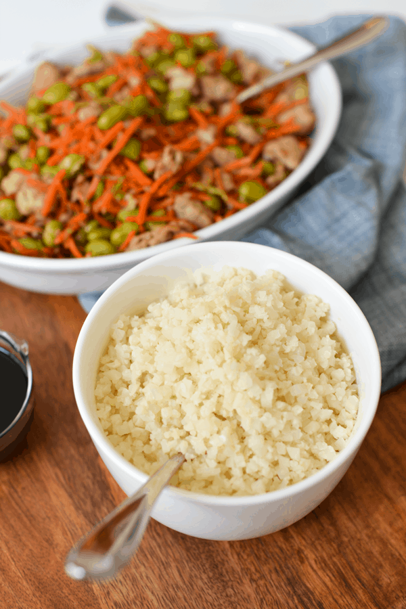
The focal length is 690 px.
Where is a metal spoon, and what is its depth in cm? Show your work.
Location: (321, 56)
Edges: (235, 99), (388, 21)
Span in pixels = √((388 - 235)² + (99 - 21)²) = 172 px
Physical span ≈ 12.8 cm
Depth = focal length × physical span / span in pixels = 690 × 12.8 / 172 = 51.3 cm
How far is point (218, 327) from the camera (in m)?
0.34
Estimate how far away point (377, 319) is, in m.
0.44
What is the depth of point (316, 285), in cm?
36.1
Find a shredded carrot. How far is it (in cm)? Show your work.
Location: (52, 193)
Edges: (43, 215), (62, 169)
Span in pixels = √((62 - 43)² + (215 - 169)²) = 50 px
Physical span ≈ 3.2 cm
Depth = focal length × physical span / span in pixels = 690 × 3.2 / 50 = 44.2 cm
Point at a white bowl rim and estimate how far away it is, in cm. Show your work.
Location: (232, 498)
Edges: (72, 365), (373, 414)
Span in pixels = √((373 - 72)² + (414 - 365)²) = 305 px
Physical span ≈ 13.3 cm
Depth = focal length × physical span / span in pixels = 690 × 13.3 / 305 = 30.1 cm
